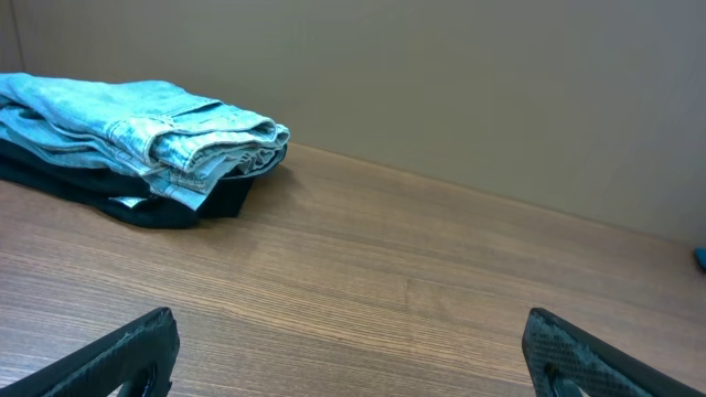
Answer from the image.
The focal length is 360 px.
fingertip distance (the dark garment at (82,185)) (centimetres)	37
